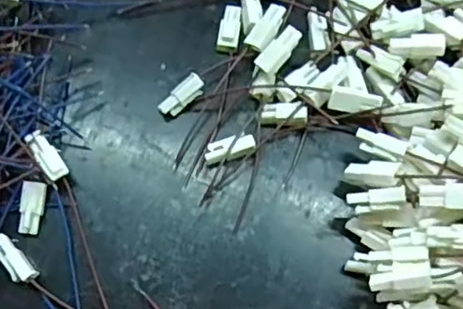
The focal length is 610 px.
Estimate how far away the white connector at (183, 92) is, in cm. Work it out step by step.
Edge pixels: (160, 113), (201, 78)
Real size ≈ 2.7 cm
Size in pixels = √((201 - 160)² + (113 - 78)²) = 54 px
Depth = focal length · real size / size in pixels = 610 · 2.7 / 54 = 30.5 cm
